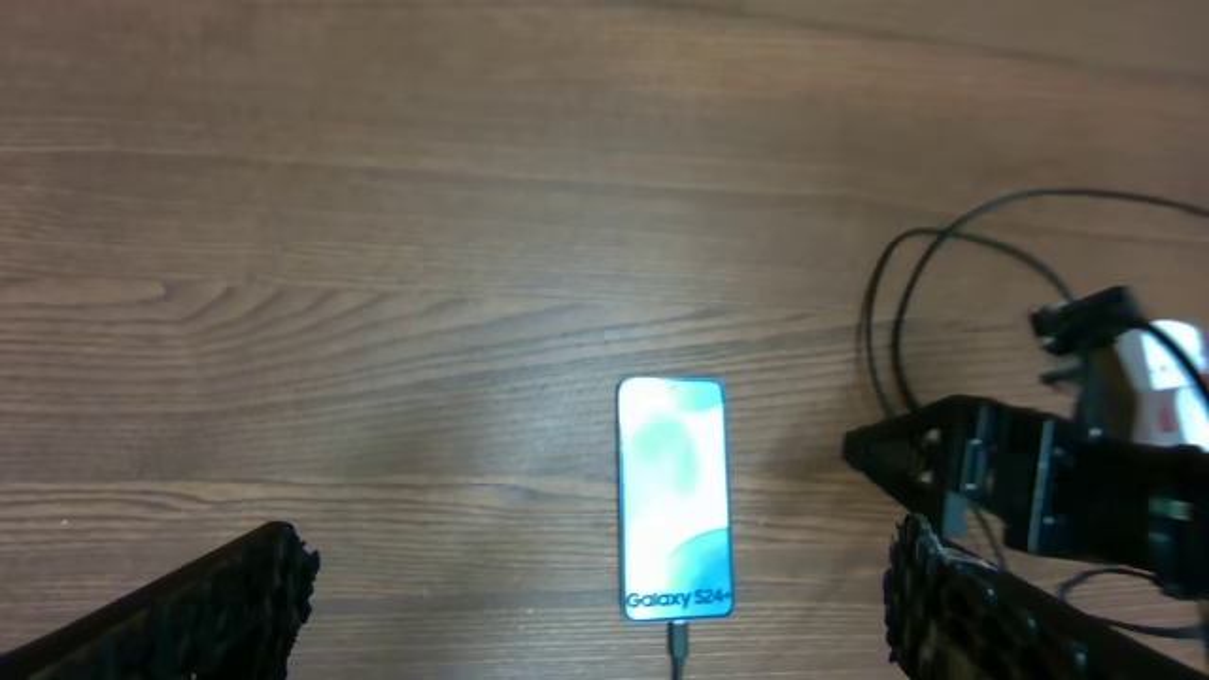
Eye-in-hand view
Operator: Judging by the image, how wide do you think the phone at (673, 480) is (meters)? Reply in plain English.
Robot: The span of the phone at (673, 480) from edge to edge is 0.075 meters.
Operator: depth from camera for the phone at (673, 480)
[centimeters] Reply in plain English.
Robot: From the lens, the phone at (673, 480) is about 41.5 centimeters away.
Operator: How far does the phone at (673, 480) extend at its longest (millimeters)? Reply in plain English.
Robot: At full length, the phone at (673, 480) measures close to 157 millimeters.
